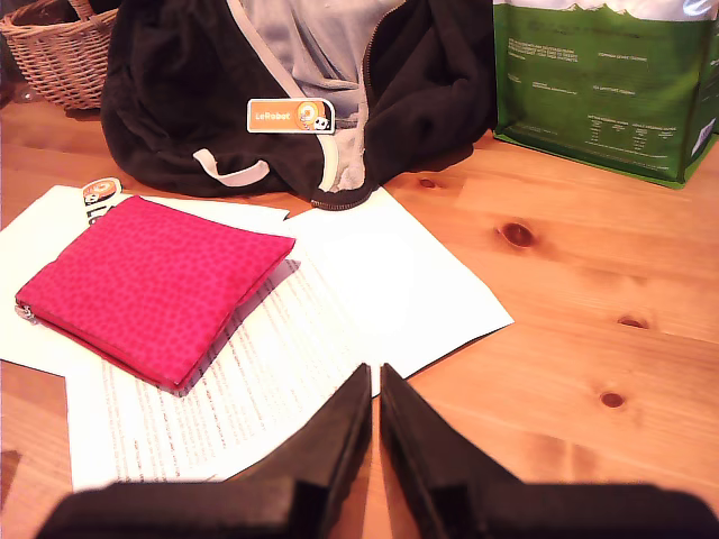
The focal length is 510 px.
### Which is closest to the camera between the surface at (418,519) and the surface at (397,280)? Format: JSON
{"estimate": "surface at (418,519)"}

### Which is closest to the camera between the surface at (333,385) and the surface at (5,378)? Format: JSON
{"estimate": "surface at (333,385)"}

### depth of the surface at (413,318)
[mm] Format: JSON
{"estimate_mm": 363}

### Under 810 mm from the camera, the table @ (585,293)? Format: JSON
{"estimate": true}

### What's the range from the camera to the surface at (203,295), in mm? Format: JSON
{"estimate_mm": 365}

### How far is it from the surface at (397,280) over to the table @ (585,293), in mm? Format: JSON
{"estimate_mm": 135}

